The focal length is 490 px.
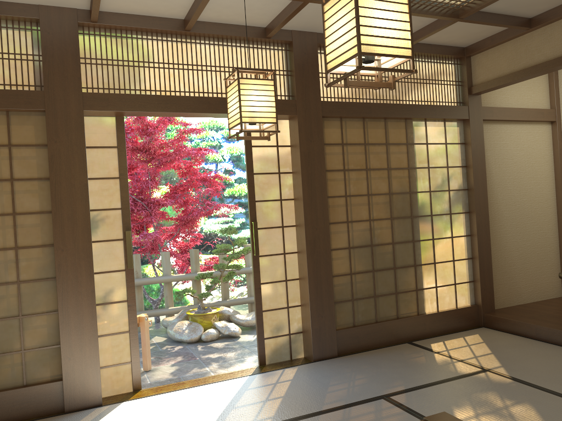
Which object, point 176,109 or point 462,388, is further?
point 176,109

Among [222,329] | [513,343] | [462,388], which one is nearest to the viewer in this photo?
[462,388]

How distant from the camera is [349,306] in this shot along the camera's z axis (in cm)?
465

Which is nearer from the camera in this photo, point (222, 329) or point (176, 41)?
point (176, 41)

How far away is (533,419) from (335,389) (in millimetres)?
1333

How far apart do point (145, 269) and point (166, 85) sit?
263 inches

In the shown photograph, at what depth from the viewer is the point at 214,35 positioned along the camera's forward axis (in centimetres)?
412

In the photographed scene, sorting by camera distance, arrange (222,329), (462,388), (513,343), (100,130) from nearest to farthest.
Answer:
(462,388)
(100,130)
(513,343)
(222,329)

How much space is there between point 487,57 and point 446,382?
330 cm

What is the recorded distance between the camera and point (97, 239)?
12.7ft

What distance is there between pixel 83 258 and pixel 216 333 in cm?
247

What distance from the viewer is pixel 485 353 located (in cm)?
427

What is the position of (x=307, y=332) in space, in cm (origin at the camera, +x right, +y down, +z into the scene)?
(24, 112, 446)

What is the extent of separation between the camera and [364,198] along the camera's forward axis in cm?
475

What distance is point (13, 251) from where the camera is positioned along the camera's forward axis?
353cm

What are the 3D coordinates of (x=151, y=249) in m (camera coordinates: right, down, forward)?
(-1.91, 0.57, 7.18)

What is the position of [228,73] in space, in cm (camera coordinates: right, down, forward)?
(-46, -119, 423)

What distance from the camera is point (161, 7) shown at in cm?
374

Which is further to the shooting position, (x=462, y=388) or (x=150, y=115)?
(x=150, y=115)

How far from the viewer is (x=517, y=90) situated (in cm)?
560

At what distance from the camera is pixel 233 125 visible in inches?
108

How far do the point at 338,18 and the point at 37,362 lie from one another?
327 cm

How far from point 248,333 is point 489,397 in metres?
3.21
